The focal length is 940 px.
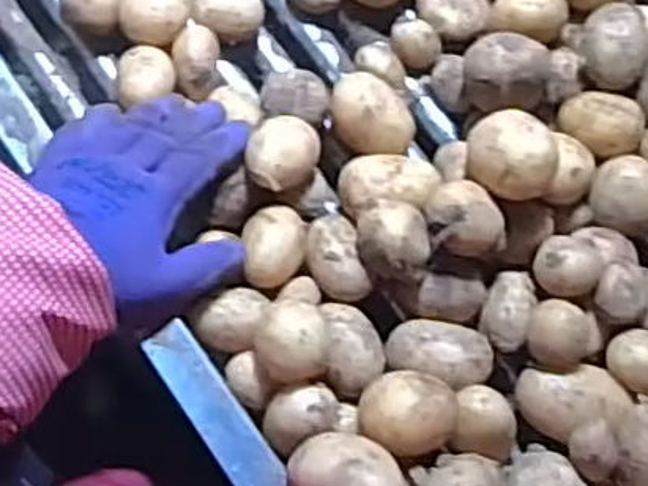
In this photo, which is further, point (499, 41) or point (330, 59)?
point (330, 59)

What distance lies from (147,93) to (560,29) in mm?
251

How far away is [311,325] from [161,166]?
117mm

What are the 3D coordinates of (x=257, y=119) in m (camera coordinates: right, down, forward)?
(-0.040, -0.074, 0.557)

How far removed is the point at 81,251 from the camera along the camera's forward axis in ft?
1.417

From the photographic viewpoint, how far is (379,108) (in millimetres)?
548

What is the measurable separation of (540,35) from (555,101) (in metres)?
0.041

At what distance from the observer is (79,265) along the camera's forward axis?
0.430m

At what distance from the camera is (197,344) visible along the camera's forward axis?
19.60 inches

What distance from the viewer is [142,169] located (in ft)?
1.620

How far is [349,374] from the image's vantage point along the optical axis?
51.4 centimetres

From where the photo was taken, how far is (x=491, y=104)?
55.8 cm

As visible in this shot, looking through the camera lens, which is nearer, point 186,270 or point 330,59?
point 186,270

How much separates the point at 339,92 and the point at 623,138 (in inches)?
6.59

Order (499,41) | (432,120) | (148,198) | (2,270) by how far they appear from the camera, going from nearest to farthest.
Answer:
(2,270), (148,198), (499,41), (432,120)

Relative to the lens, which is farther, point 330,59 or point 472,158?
point 330,59

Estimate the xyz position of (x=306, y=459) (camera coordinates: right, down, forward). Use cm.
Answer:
(-0.9, 10.7, 46.4)

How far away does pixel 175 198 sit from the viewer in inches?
19.49

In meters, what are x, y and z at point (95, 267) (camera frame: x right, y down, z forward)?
(-0.108, 0.011, 0.436)

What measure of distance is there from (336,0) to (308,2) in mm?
18

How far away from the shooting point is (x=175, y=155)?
0.506m

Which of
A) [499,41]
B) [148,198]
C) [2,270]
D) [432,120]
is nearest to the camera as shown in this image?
[2,270]

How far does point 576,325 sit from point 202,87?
0.256m
